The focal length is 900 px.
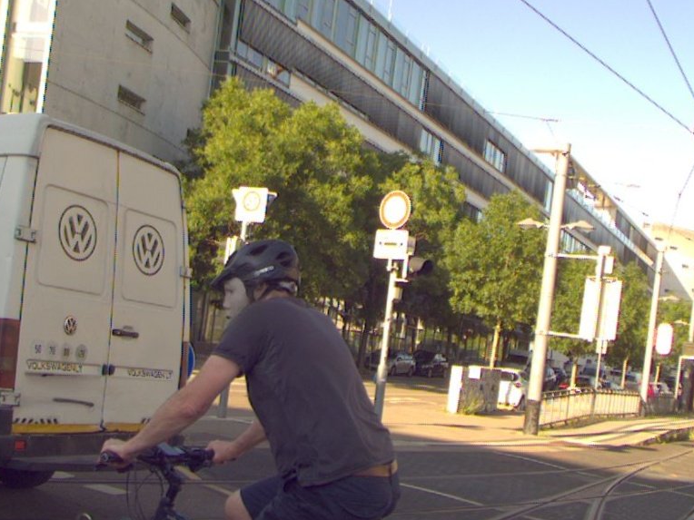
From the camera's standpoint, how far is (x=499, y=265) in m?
32.2

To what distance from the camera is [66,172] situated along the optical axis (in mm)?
5232

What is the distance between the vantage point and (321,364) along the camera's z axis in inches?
97.9

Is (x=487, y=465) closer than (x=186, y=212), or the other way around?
(x=186, y=212)

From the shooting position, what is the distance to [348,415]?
246 centimetres

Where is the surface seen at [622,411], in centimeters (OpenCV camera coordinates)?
(994, 535, 3322)

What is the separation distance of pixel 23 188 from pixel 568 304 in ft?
131

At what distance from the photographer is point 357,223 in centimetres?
3986

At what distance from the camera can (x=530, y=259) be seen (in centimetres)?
3118

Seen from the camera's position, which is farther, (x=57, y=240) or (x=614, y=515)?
(x=614, y=515)

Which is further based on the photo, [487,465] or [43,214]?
[487,465]

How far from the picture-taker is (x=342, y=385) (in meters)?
2.47

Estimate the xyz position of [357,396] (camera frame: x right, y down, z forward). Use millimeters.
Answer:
(25, 363, 2466)

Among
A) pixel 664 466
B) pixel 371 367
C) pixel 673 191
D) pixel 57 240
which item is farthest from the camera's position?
pixel 673 191

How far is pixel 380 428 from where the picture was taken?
7.99 ft

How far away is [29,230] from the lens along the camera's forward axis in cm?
513

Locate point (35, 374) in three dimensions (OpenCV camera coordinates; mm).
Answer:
(-1775, 626, 4939)

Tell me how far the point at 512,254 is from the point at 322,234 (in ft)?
23.1

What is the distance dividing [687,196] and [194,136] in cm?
2065

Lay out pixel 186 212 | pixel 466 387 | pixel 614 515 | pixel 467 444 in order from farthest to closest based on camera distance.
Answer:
pixel 466 387, pixel 467 444, pixel 614 515, pixel 186 212

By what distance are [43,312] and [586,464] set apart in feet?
43.9

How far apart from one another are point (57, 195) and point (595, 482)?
11.0m

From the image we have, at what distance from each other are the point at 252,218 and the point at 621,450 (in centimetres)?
1027
